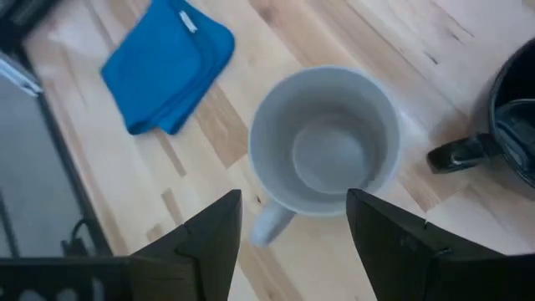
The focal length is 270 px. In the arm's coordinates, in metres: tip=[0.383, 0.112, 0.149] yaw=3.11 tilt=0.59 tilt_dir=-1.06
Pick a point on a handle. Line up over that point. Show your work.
Handle: pixel (273, 218)
Spot straight below the gripper: (333, 194)
Gap right in the picture ≈ -0.034 m
Gap up in the picture ≈ -0.016 m
Picture right, in the arm's axes = (cos(yaw), sin(yaw)) = (cos(3.11), sin(3.11)) = (-1.000, 0.032)
Picture up, in the arm's axes = (-sin(yaw), cos(yaw)) = (-0.032, -1.000)
Move = gap right · picture right + gap up · picture up = -0.034 · (-1.000, 0.032) + (-0.016) · (-0.032, -1.000) = (0.035, 0.015) m
New position = tip + move = (0.383, 0.112) + (0.035, 0.015) = (0.418, 0.127) m
Length of the move = √(0.035² + 0.015²) = 0.038 m
Lined up before moving (within 0.02 m)? 0.038 ≥ 0.02, so no
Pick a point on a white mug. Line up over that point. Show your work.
White mug: pixel (326, 136)
Spot straight below the gripper: (333, 194)
Gap right in the picture ≈ -0.007 m
Gap up in the picture ≈ 0.058 m
Picture right, in the arm's axes = (cos(yaw), sin(yaw)) = (cos(3.11), sin(3.11)) = (-1.000, 0.032)
Picture up, in the arm's axes = (-sin(yaw), cos(yaw)) = (-0.032, -1.000)
Move = gap right · picture right + gap up · picture up = -0.007 · (-1.000, 0.032) + 0.058 · (-0.032, -1.000) = (0.005, -0.058) m
New position = tip + move = (0.383, 0.112) + (0.005, -0.058) = (0.388, 0.054) m
Length of the move = √(0.005² + (-0.058)²) = 0.058 m
Lined up before moving (within 0.02 m)? 0.058 ≥ 0.02, so no
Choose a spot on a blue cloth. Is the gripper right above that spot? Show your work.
Blue cloth: pixel (162, 68)
Spot straight below the gripper: (333, 194)
Gap right in the picture ≈ -0.204 m
Gap up in the picture ≈ 0.153 m
Picture right, in the arm's axes = (cos(yaw), sin(yaw)) = (cos(3.11), sin(3.11)) = (-1.000, 0.032)
Picture up, in the arm's axes = (-sin(yaw), cos(yaw)) = (-0.032, -1.000)
Move = gap right · picture right + gap up · picture up = -0.204 · (-1.000, 0.032) + 0.153 · (-0.032, -1.000) = (0.199, -0.160) m
New position = tip + move = (0.383, 0.112) + (0.199, -0.160) = (0.582, -0.048) m
Length of the move = √(0.199² + (-0.160)²) = 0.255 m
Lined up (within 0.02 m)? 0.255 ≥ 0.02, so no
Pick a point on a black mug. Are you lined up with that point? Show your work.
Black mug: pixel (515, 142)
Spot straight below the gripper: (333, 194)
Gap right in the picture ≈ 0.145 m
Gap up in the picture ≈ 0.043 m
Picture right, in the arm's axes = (cos(yaw), sin(yaw)) = (cos(3.11), sin(3.11)) = (-1.000, 0.032)
Picture up, in the arm's axes = (-sin(yaw), cos(yaw)) = (-0.032, -1.000)
Move = gap right · picture right + gap up · picture up = 0.145 · (-1.000, 0.032) + 0.043 · (-0.032, -1.000) = (-0.146, -0.038) m
New position = tip + move = (0.383, 0.112) + (-0.146, -0.038) = (0.237, 0.074) m
Length of the move = √((-0.146)² + (-0.038)²) = 0.151 m
Lined up (within 0.02 m)? 0.151 ≥ 0.02, so no
